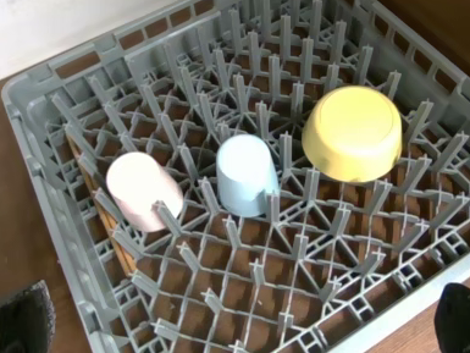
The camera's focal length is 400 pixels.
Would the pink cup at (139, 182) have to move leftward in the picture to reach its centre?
no
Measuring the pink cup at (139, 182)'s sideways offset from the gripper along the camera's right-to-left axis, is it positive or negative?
positive
